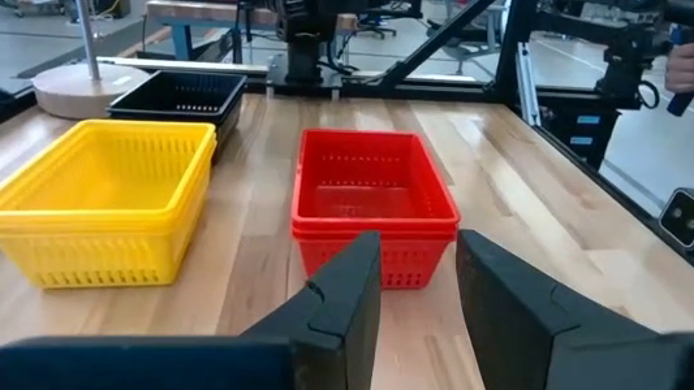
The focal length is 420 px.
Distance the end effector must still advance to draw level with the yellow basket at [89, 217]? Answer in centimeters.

13.6 cm

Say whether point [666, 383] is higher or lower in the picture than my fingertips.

lower

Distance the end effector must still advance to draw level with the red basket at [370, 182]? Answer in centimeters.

31.7 cm

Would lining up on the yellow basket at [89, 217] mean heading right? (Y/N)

N

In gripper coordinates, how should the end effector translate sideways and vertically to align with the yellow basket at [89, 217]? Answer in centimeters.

19.3 cm left / 5.5 cm down

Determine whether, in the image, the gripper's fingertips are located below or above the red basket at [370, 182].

below

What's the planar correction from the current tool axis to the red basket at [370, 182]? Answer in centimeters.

2.8 cm left / 10.0 cm down

